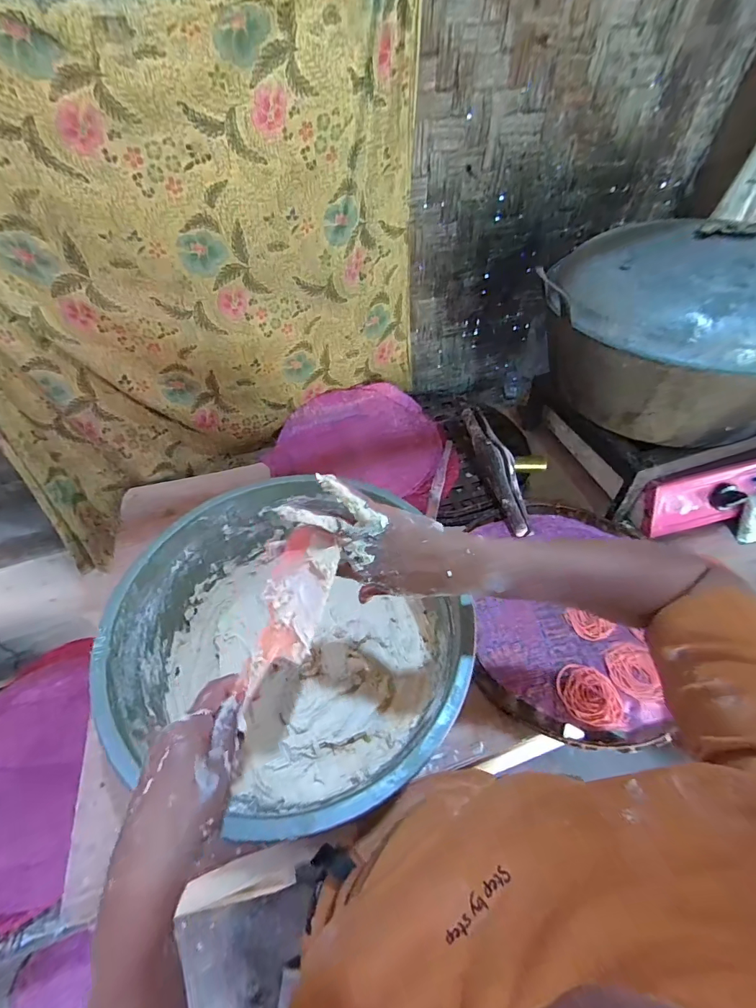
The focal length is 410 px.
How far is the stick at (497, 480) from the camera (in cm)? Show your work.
Endpoints: (469, 406), (530, 534)
Real size: about 27.5 cm
Size in the image = sqrt((530 - 469)^2 + (534 - 406)^2) = 142 px
Depth = focal length * real size / size in the image = 410 * 27.5 / 142 = 79.4 cm
